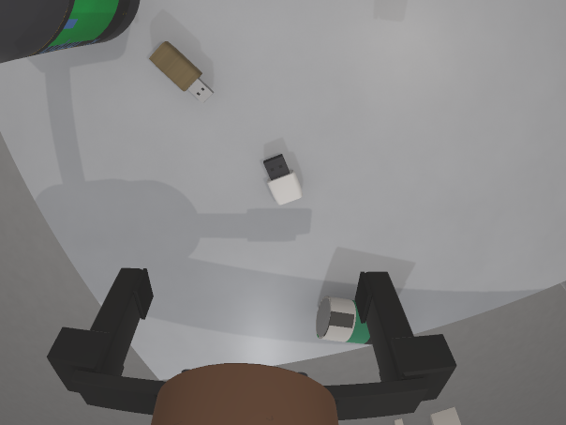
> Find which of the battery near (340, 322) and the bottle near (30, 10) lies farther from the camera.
battery
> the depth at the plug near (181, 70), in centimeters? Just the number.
17.0
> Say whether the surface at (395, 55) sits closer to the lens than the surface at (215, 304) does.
Yes
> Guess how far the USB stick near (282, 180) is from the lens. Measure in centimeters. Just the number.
20.8
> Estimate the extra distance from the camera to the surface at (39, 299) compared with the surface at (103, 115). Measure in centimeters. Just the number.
103.3
